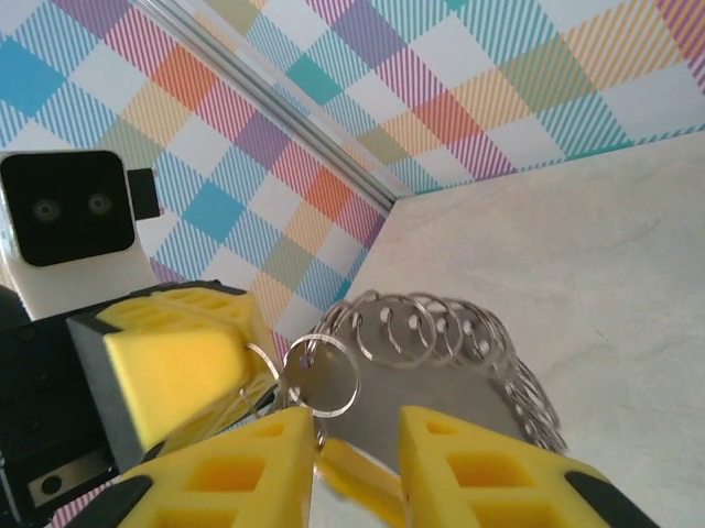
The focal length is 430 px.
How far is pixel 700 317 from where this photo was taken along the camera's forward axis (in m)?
0.367

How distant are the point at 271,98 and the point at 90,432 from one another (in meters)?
0.786

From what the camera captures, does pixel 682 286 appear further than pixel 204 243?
No

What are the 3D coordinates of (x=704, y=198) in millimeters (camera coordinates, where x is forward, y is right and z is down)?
(422, 352, -66)

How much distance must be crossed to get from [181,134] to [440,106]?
45.7 cm

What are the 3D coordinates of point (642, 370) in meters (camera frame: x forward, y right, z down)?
(0.377, 0.260, 0.092)

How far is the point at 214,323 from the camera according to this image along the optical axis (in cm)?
12.4

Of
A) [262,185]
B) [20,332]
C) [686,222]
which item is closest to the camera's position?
[20,332]

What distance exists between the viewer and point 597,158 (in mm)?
561

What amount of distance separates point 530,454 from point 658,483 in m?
0.356

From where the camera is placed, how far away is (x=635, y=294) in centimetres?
42.1

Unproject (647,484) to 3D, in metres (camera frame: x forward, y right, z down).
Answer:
(0.330, 0.231, 0.169)

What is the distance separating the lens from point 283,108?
33.51 inches

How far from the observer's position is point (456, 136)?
0.701 m

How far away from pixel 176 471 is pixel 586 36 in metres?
0.561

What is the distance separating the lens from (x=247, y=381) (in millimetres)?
120

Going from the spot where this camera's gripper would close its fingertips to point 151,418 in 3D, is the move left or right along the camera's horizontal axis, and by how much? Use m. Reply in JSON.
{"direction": "left", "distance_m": 0.055}

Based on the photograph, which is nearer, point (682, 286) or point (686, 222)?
point (682, 286)

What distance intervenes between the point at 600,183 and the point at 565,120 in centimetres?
10.0

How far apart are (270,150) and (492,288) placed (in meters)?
0.523

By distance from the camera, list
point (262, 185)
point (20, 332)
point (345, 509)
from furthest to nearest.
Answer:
point (262, 185), point (345, 509), point (20, 332)

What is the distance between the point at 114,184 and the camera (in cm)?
17.2

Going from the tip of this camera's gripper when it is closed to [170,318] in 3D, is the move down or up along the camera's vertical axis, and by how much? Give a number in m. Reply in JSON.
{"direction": "up", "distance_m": 0.019}

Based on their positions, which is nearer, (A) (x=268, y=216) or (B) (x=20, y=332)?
(B) (x=20, y=332)

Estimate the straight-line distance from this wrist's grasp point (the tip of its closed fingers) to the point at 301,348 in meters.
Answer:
0.048

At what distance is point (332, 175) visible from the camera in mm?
934

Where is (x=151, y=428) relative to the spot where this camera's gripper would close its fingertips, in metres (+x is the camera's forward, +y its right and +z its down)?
(0.025, -0.055, 0.010)
